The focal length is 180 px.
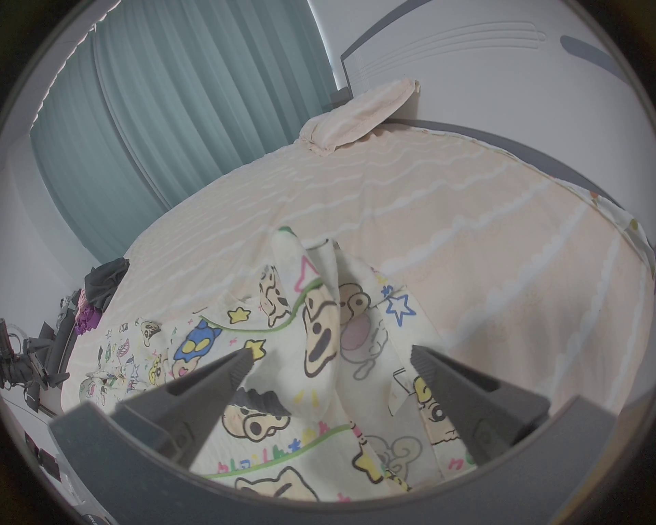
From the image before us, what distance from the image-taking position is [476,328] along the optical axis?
0.095 meters

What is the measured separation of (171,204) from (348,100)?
1.698m

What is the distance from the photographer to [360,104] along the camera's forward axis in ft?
1.512

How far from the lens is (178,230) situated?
498 millimetres

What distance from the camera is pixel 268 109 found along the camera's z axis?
1026 mm

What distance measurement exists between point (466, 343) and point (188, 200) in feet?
4.681

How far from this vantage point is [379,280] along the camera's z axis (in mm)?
130

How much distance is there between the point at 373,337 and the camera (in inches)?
4.54

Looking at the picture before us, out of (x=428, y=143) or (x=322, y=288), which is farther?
(x=428, y=143)

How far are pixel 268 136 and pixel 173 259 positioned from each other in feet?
4.238

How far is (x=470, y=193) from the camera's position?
183mm

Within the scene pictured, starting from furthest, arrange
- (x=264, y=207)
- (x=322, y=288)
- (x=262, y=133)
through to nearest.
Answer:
(x=262, y=133)
(x=264, y=207)
(x=322, y=288)

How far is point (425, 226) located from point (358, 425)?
0.181 m

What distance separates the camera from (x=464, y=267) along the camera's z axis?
0.414 ft

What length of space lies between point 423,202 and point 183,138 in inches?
67.24

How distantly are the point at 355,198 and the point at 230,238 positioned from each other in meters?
0.226

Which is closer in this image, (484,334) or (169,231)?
(484,334)

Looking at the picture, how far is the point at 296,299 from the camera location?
96mm

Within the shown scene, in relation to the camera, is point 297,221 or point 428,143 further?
point 428,143

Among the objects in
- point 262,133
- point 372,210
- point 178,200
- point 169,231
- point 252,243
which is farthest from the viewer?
point 178,200

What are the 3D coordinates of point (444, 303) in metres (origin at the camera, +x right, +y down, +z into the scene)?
(0.086, 0.029, 0.115)

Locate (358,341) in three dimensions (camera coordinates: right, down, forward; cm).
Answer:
(2.1, 5.5, 11.7)

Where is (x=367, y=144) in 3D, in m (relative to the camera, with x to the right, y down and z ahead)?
(0.116, -0.348, 0.451)
